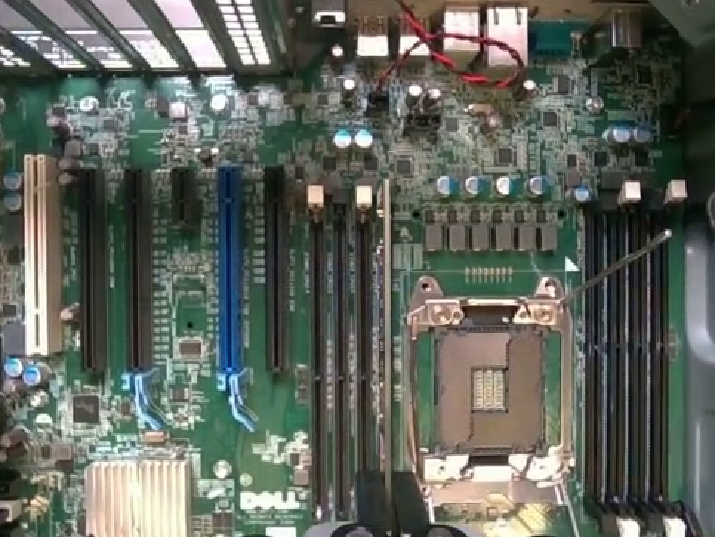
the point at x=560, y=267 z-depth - 26.8 cm
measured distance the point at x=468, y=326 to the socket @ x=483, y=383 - 2.7 cm
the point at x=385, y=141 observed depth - 26.4 cm
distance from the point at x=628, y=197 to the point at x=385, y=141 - 10.7 cm
